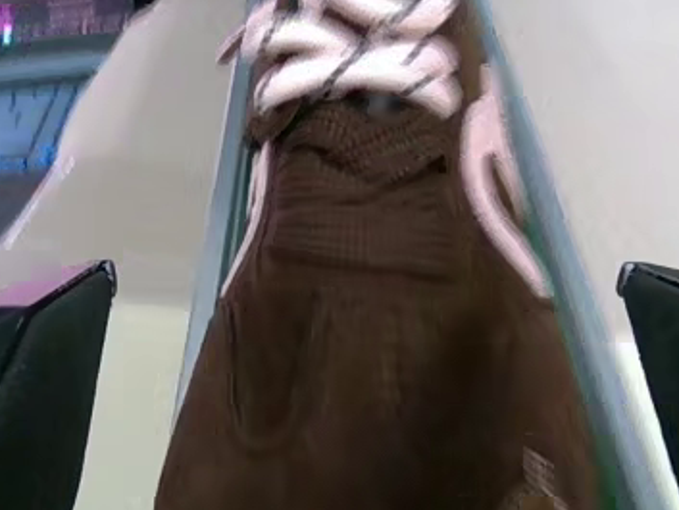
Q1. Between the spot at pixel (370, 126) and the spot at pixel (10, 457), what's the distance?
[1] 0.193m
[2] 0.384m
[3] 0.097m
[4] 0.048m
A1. 3

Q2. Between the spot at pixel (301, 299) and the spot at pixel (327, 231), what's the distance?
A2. 0.014m.

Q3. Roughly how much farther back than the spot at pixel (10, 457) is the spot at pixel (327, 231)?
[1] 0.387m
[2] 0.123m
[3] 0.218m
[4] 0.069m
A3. 4

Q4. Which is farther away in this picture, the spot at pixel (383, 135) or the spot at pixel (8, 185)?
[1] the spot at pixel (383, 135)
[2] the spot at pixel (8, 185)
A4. 2

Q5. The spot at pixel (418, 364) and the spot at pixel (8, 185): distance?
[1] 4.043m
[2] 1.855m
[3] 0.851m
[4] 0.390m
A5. 4

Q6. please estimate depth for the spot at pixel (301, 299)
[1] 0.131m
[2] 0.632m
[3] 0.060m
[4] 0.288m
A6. 1

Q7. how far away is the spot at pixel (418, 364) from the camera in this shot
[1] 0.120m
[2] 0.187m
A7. 1

